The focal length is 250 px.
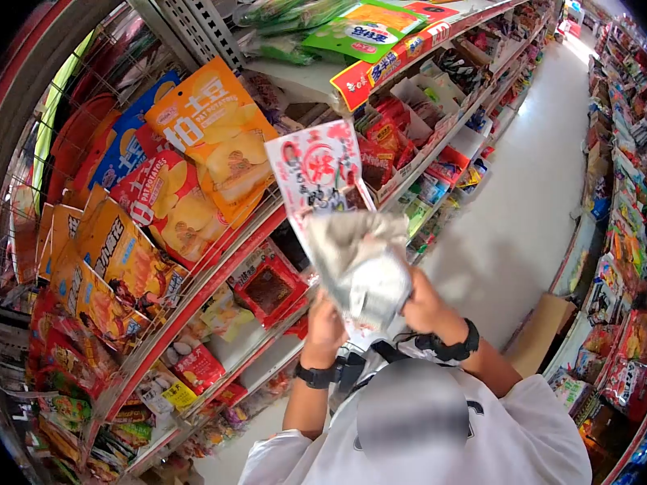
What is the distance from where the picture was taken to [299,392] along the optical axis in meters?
0.325

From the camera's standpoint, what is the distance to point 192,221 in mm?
317

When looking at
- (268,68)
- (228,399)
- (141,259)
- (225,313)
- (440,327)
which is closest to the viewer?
(440,327)

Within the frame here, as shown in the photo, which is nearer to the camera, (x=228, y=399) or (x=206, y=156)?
(x=206, y=156)

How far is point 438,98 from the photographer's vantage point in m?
0.659

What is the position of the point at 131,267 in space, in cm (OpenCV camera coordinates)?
(-29.8, 3.7, 30.1)

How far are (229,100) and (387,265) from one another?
1.067 feet

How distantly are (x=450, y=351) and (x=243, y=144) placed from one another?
41.7 centimetres

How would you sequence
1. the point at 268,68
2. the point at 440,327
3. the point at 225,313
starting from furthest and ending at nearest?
the point at 225,313 > the point at 268,68 > the point at 440,327

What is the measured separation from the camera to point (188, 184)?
322 mm

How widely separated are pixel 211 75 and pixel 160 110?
92 millimetres

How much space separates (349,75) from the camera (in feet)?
0.839

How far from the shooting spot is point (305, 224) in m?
0.279

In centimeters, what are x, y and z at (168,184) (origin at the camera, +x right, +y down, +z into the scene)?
(-22.1, -8.4, 30.1)

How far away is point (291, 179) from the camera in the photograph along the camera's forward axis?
26.3cm

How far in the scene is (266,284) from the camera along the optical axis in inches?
25.23

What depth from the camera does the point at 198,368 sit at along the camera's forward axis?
23.29 inches

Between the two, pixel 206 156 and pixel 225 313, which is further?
pixel 225 313

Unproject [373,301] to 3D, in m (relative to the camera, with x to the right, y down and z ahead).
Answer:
(0.051, 0.060, 0.246)

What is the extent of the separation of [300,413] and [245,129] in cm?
43.8

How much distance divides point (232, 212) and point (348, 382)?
39.3cm

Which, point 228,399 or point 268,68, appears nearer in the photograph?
point 268,68

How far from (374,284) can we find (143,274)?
1.113ft
